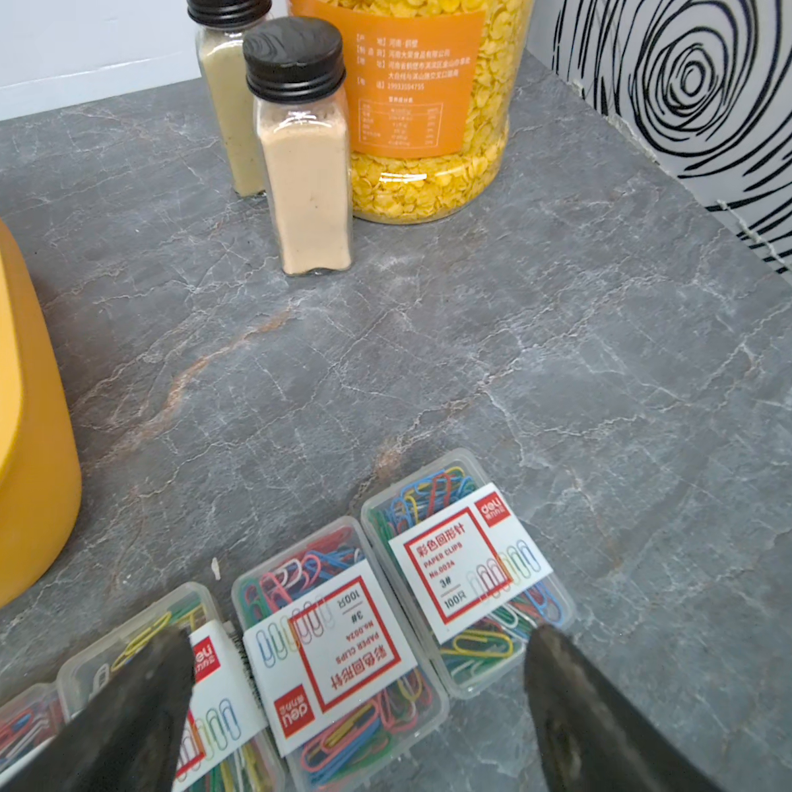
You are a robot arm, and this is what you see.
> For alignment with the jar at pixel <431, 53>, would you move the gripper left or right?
Right
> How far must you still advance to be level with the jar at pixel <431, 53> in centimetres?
18.3 centimeters
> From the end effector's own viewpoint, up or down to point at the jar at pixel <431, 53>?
Up
